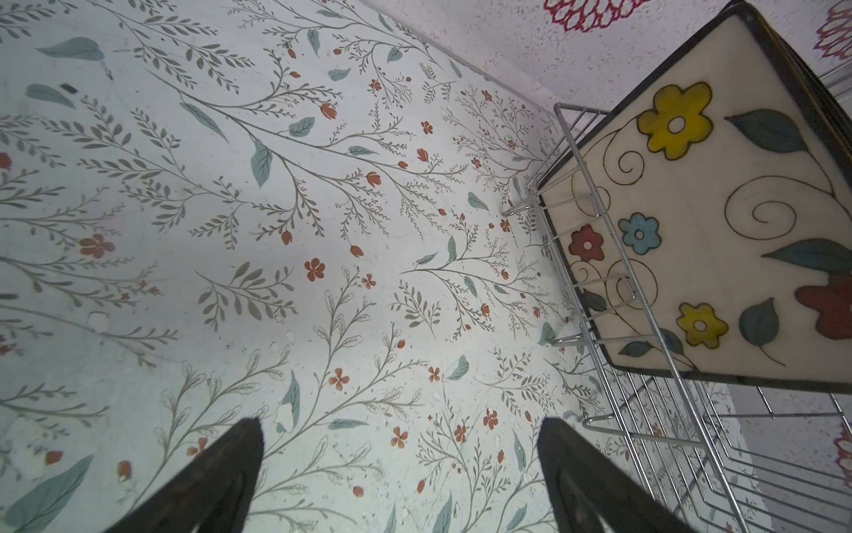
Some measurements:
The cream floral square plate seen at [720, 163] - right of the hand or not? yep
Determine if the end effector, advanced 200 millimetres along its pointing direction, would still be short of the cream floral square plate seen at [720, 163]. nope
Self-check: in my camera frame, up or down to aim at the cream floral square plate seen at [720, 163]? up
